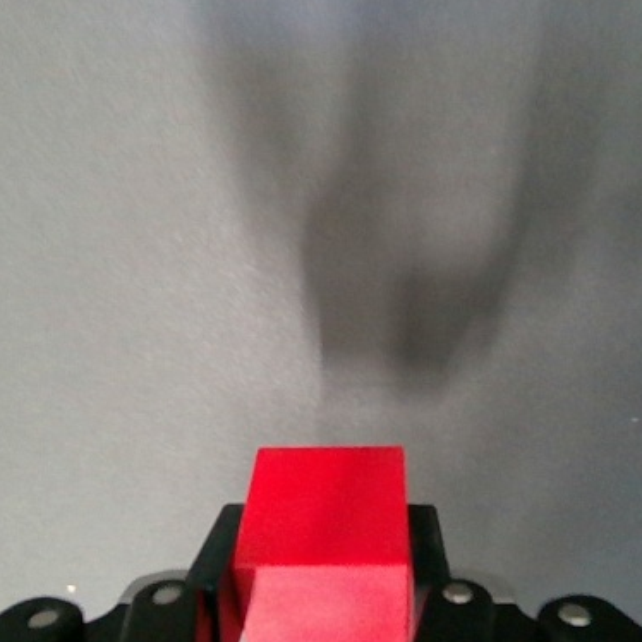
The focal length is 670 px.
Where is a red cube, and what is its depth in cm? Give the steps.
Position in the image: (325, 538)
Endpoints: (234, 560), (409, 557)
Apparent span = √((409 − 234)² + (560 − 557)²) = 175 px
Physical span ≈ 3.3 cm
Depth = focal length × physical span ÷ apparent span = 670 × 3.3 ÷ 175 = 12.6 cm
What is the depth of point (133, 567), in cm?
24.5
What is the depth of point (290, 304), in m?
0.186
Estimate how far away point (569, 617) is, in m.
0.107
